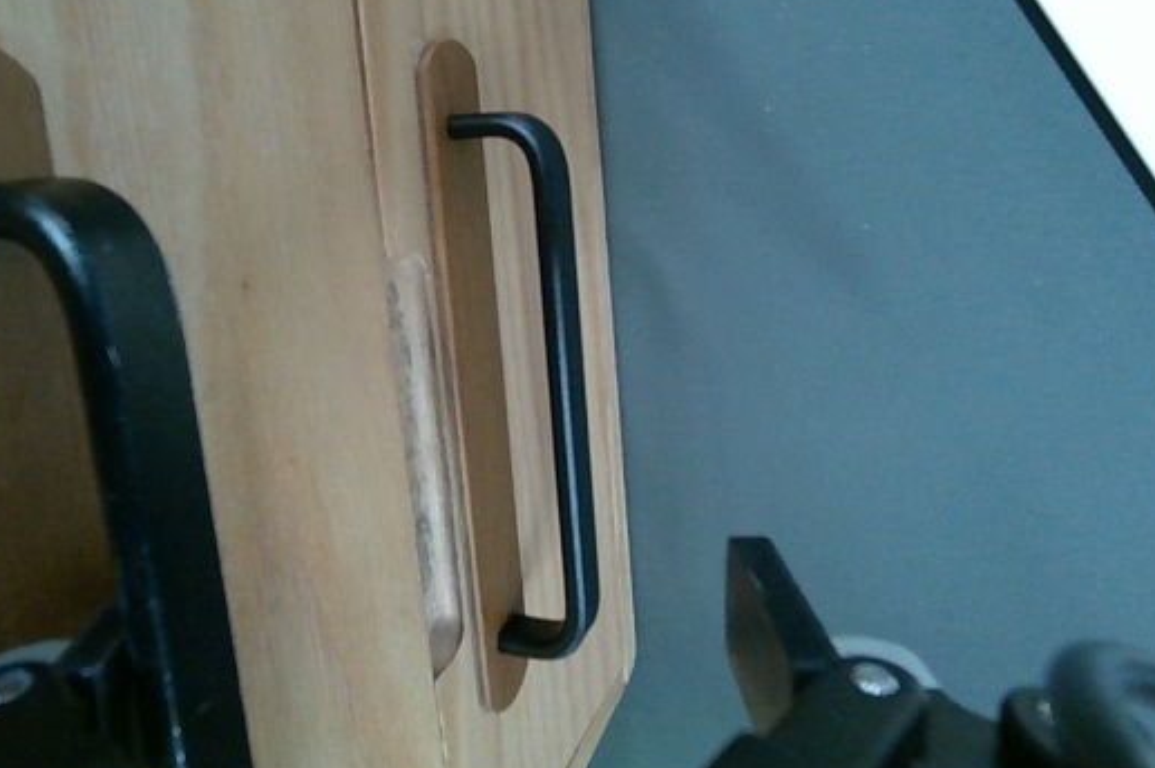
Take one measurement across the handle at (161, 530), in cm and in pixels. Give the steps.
Real size ≈ 8.5 cm
Edges: (20, 183), (247, 739)
Size in pixels = √((247 - 20)² + (739 - 183)²) = 601 px
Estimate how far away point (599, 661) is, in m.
0.367
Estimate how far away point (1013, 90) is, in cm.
30.1
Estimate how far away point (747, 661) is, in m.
0.121
